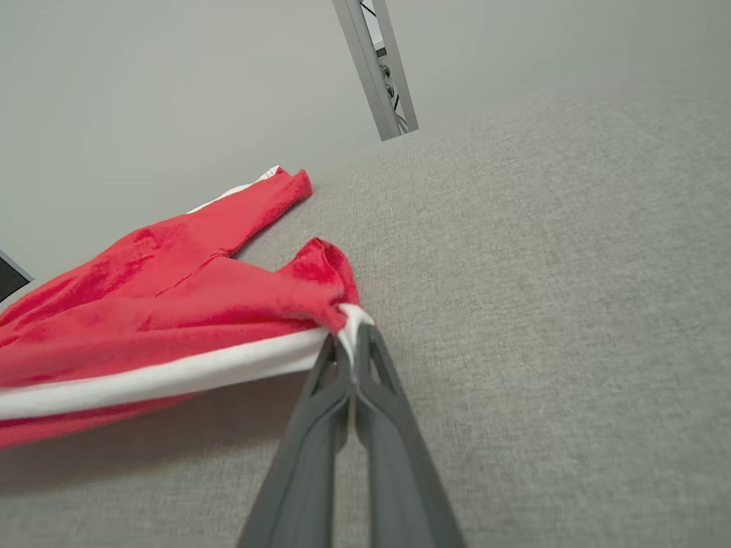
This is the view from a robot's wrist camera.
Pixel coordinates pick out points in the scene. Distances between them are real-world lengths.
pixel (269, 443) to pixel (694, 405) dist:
14.6 cm.
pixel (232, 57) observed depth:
56.5 cm.
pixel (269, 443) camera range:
15.3 cm.
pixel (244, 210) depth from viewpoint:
30.0 cm.
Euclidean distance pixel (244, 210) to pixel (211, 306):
15.0 cm.
